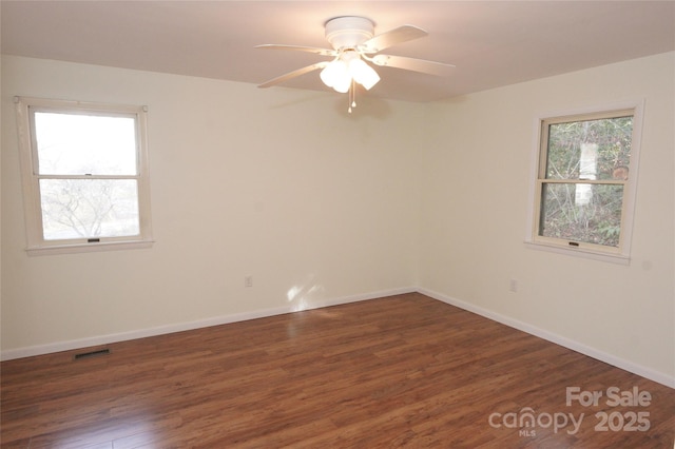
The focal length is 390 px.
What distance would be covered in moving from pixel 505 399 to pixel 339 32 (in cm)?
263

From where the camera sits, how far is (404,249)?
5.11 m

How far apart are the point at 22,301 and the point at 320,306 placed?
2.77 meters

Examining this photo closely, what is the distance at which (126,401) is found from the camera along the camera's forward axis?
2637 millimetres

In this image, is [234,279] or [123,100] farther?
[234,279]

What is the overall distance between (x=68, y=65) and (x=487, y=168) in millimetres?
4044

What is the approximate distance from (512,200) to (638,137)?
1.21m

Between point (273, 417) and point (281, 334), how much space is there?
133 centimetres

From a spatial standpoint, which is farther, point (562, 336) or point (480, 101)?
point (480, 101)

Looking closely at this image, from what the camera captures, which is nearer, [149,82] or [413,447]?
[413,447]

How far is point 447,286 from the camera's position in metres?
4.80

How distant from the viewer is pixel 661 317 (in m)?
2.91

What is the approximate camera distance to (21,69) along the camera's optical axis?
305 centimetres

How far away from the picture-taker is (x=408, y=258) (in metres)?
5.16

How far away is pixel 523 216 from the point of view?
387cm

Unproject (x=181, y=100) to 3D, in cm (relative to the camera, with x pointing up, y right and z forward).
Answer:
(116, -145, 363)

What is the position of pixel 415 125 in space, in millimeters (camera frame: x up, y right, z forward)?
(1263, 993, 4977)

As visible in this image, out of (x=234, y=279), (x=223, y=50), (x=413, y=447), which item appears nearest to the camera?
(x=413, y=447)

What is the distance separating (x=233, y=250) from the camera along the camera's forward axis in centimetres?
402

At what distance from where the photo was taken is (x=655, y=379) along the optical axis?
115 inches

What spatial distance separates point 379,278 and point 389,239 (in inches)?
20.4

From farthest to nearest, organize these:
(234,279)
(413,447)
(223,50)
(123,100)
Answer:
(234,279), (123,100), (223,50), (413,447)

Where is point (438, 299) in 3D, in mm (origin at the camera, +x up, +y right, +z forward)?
(-950, 1269, 4895)
